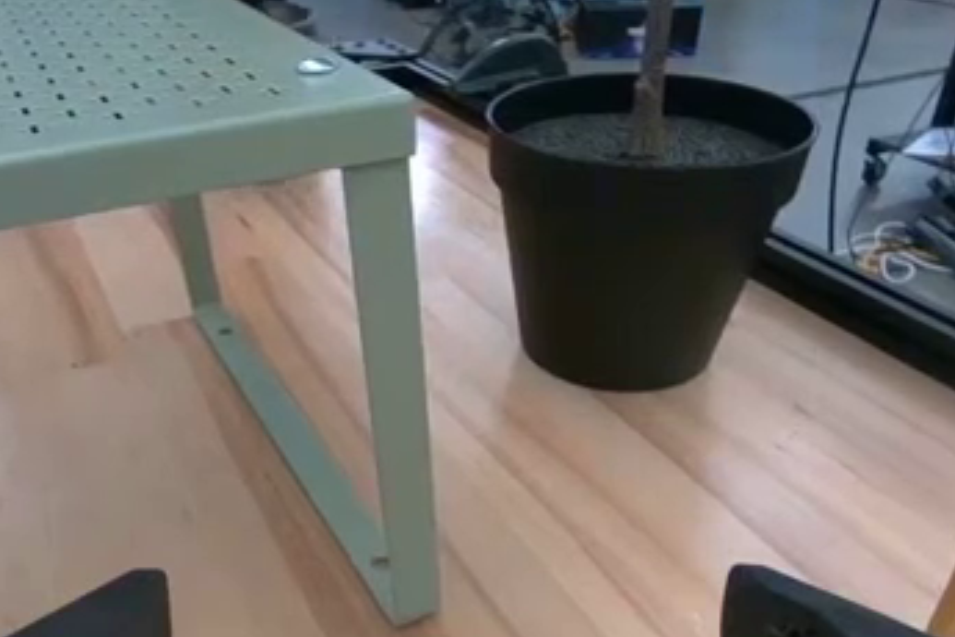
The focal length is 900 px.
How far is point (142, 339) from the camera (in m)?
0.415
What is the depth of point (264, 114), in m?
0.169
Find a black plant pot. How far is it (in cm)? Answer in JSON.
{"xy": [635, 236], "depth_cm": 30.9}
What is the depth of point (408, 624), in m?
0.266
